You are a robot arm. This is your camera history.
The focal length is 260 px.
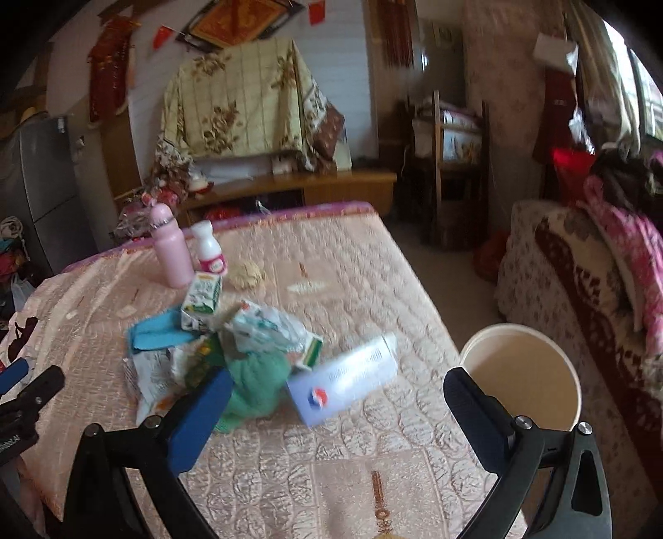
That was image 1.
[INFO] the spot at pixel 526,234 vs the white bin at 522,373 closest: The white bin at 522,373.
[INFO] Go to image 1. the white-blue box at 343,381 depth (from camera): 0.24 metres.
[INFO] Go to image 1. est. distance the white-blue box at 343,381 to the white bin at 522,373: 0.43 metres.
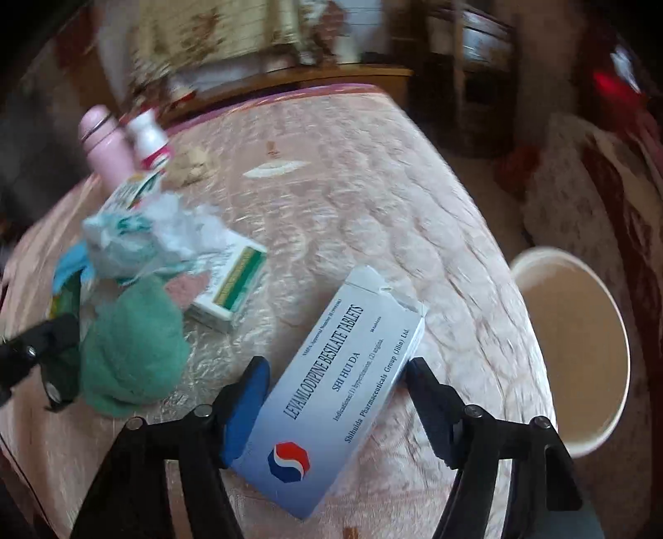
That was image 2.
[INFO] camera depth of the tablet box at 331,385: 0.10 metres.
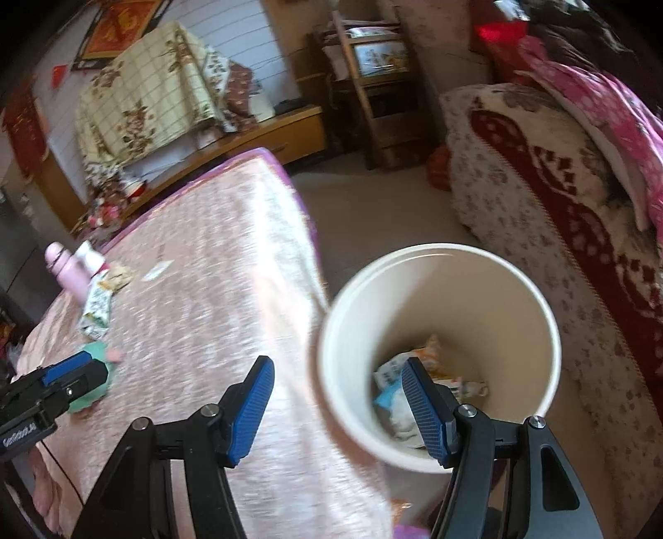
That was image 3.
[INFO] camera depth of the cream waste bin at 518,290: 0.25 metres.
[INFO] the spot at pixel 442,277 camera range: 0.33 metres.
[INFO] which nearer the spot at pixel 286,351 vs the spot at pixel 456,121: The spot at pixel 286,351.
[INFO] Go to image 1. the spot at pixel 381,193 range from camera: 1.39 metres.
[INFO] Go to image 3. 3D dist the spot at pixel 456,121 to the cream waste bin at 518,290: 0.52 metres.
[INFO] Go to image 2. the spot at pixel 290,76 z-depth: 0.89 metres.
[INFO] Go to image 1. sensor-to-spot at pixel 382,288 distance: 0.40 metres.
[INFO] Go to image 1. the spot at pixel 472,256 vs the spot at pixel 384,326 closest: The spot at pixel 384,326.
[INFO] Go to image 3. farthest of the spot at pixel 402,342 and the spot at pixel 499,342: The spot at pixel 402,342.
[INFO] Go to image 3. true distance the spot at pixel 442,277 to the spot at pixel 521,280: 0.11 metres.
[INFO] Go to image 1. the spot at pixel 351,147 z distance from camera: 1.50 metres.
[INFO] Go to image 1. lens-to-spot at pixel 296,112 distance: 1.19 metres.
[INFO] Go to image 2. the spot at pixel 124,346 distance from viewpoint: 0.08 metres.
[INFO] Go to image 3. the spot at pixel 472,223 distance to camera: 0.70 metres.
